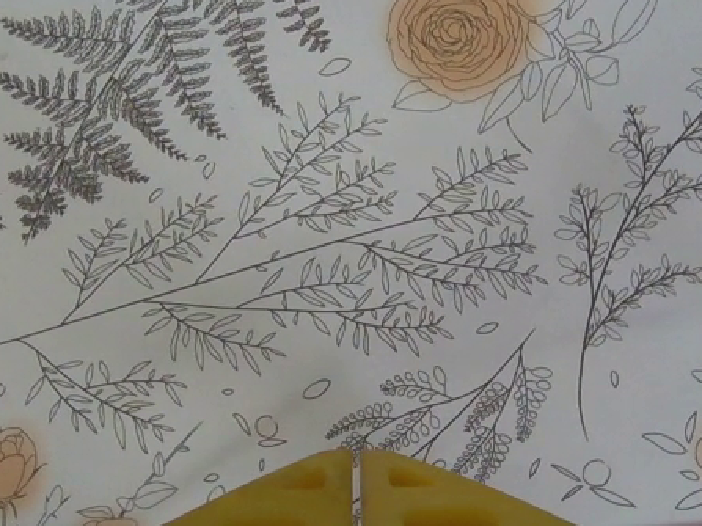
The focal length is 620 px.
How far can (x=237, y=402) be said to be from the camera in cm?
16.4

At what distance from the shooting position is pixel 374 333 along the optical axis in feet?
0.533

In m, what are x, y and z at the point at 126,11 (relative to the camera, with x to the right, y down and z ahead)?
(-0.068, -0.076, 0.183)

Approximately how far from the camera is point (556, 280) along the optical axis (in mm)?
159

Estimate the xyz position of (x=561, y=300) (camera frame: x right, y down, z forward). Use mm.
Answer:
(54, 10, 158)

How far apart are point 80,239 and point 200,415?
61 millimetres

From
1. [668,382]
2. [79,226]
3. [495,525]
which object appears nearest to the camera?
[495,525]

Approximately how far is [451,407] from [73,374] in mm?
104

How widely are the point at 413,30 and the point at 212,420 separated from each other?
0.121 metres

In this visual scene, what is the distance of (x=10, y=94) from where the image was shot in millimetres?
183

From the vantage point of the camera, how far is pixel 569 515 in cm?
15.2

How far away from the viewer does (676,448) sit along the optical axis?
15.1 centimetres

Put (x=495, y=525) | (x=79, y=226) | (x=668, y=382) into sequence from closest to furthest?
(x=495, y=525) → (x=668, y=382) → (x=79, y=226)

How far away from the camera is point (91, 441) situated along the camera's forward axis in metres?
0.167

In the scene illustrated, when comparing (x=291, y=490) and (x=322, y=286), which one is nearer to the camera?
(x=291, y=490)

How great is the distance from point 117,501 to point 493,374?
10.5 cm

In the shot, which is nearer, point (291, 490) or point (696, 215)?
point (291, 490)

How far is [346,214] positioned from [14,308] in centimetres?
9.9

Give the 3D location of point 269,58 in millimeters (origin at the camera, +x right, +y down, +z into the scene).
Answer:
(-24, -59, 176)

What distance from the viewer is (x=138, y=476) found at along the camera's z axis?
16.4 cm

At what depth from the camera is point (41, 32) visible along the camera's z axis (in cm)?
18.5

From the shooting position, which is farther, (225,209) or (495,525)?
(225,209)

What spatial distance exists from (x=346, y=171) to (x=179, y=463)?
9.0 cm
